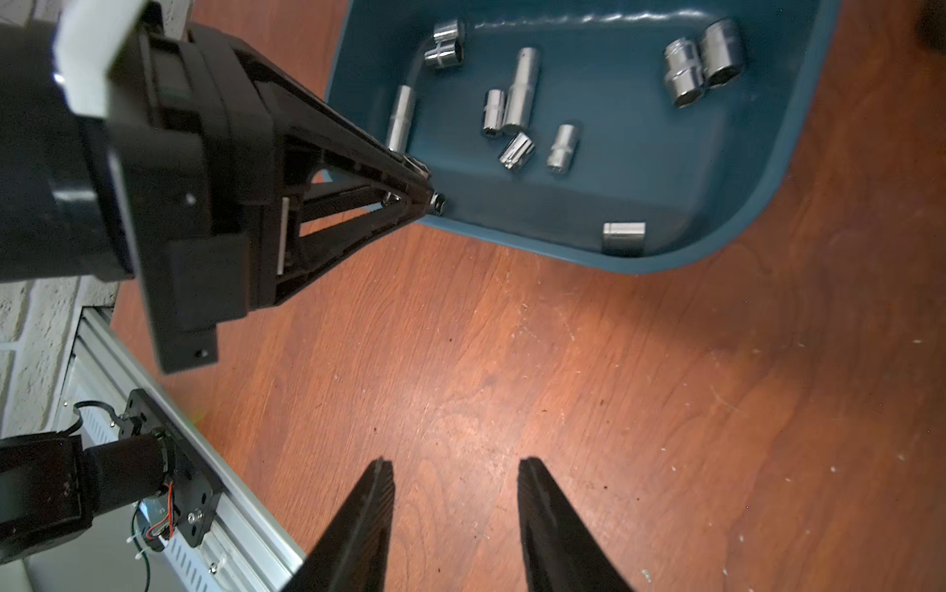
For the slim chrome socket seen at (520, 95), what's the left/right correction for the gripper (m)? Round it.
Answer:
0.04 meters right.
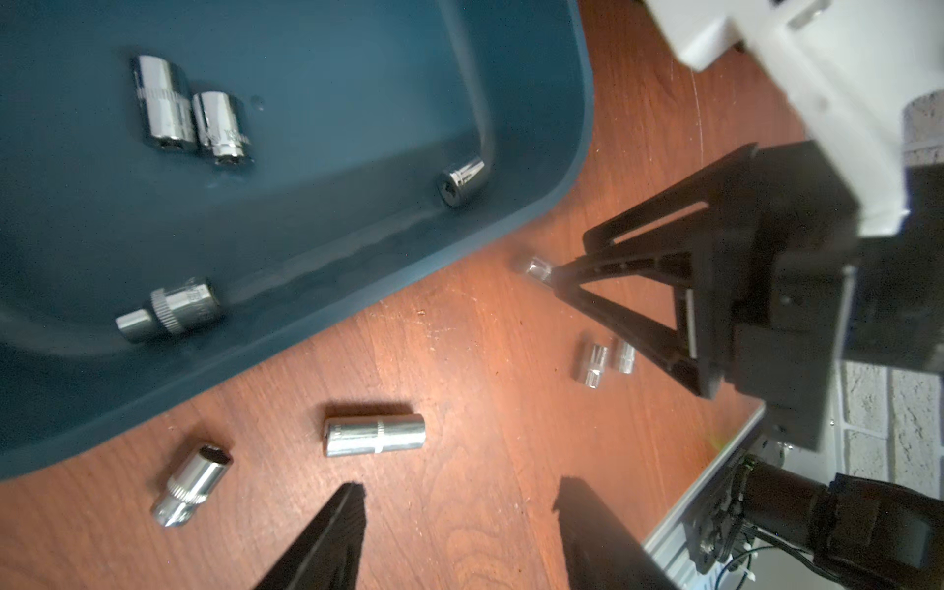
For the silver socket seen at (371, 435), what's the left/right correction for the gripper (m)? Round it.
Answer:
0.05 meters left.
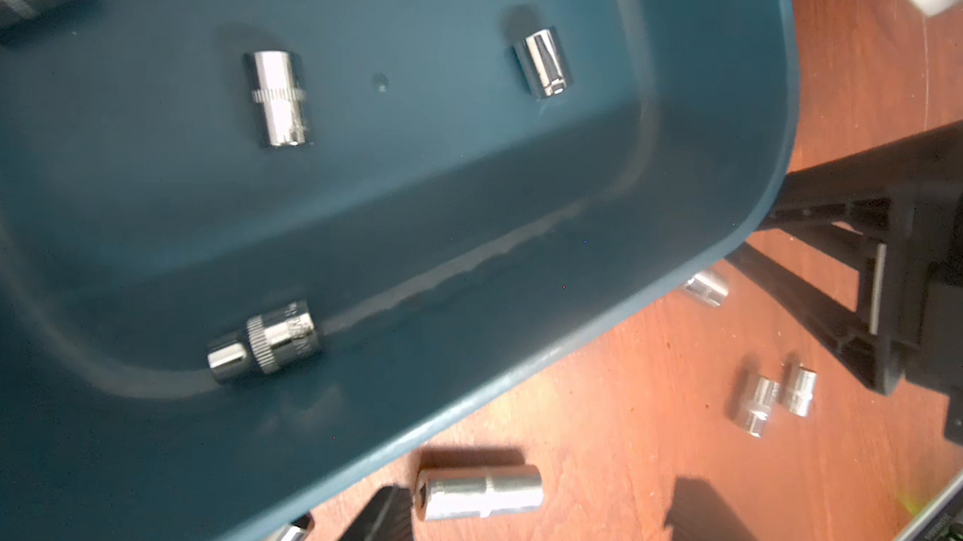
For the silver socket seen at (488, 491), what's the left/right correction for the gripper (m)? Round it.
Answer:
0.02 meters left.
